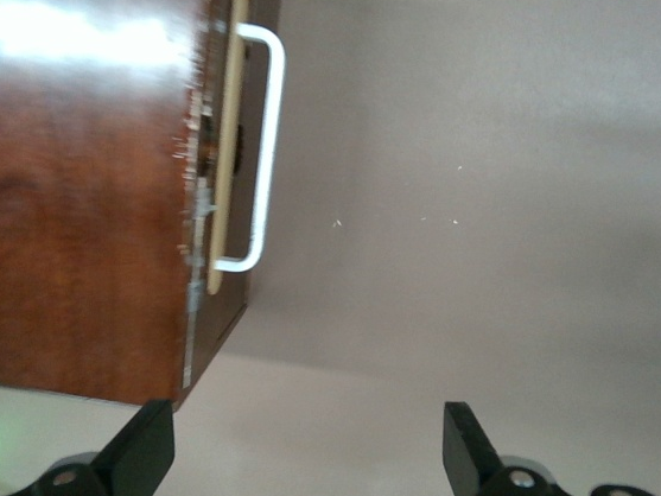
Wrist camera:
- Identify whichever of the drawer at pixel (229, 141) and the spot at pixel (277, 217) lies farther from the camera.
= spot at pixel (277, 217)
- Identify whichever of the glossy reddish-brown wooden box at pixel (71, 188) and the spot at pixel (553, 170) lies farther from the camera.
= spot at pixel (553, 170)
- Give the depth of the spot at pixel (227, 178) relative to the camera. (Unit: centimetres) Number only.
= 31.5
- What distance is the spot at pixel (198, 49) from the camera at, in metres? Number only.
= 0.250
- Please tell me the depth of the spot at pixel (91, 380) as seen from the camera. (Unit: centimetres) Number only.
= 29.6
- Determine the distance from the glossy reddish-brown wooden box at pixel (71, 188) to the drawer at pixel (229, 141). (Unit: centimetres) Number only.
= 9.8
